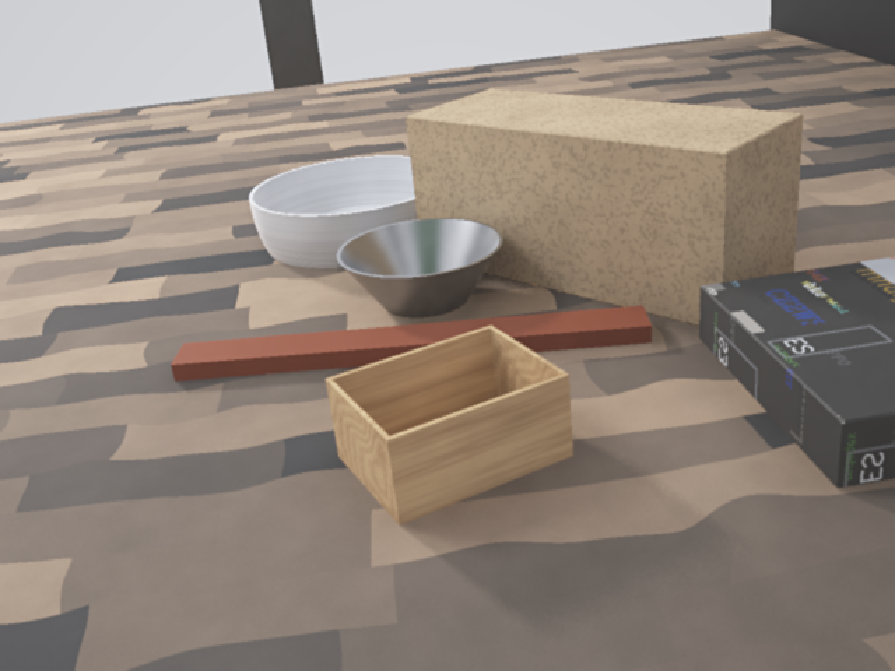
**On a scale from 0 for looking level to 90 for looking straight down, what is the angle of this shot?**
25 degrees.

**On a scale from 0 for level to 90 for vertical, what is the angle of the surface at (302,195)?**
82 degrees.

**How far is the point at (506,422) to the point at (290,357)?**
15.1 centimetres.

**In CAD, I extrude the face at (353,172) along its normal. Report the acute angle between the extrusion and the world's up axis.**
87 degrees.

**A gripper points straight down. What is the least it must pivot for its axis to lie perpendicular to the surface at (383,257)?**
56 degrees.

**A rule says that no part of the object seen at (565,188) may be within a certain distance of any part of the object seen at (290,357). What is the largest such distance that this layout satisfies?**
1.0 centimetres.

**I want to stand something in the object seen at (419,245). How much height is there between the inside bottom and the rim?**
3.0 centimetres.

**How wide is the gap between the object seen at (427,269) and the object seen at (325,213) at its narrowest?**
2.2 centimetres.

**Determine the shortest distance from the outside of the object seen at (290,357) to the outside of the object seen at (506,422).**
4.4 centimetres.

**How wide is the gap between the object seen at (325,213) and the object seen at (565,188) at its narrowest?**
0.6 centimetres.

